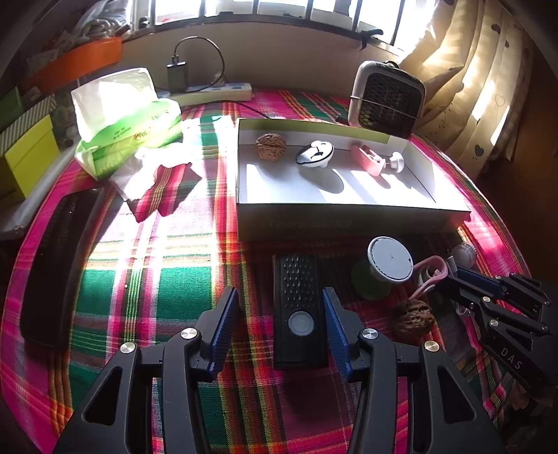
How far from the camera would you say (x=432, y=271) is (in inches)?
5.55

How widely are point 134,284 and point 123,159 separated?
15.1 centimetres

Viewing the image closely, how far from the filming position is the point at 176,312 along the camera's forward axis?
11.6 centimetres

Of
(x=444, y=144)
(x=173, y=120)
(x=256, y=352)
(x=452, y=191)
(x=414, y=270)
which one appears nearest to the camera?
(x=256, y=352)

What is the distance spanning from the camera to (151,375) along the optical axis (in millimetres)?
61

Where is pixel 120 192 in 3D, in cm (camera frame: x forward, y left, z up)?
(17.0, 15.9, 4.5)

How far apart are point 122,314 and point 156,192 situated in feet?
0.377

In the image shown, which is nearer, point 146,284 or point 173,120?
point 146,284

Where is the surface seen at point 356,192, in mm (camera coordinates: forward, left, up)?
(203, -78, 45)

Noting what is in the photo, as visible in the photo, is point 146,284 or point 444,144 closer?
point 146,284

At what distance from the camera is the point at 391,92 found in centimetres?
23.7

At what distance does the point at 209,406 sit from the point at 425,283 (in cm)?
16.1

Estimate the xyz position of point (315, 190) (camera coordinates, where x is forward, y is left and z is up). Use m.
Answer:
(0.195, -0.035, 0.044)

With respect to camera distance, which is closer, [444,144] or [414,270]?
[414,270]

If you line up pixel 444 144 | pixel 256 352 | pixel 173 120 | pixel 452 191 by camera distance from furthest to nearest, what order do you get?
pixel 444 144 > pixel 173 120 > pixel 452 191 > pixel 256 352

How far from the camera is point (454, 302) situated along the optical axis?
0.135m

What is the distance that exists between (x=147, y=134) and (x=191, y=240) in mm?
157

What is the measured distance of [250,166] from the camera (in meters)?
0.208

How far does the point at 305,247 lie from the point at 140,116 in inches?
10.19

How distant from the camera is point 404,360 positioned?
6.3 centimetres

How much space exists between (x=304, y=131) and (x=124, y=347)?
0.846 ft

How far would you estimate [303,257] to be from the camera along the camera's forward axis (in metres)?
0.129

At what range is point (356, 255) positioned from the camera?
0.156 m
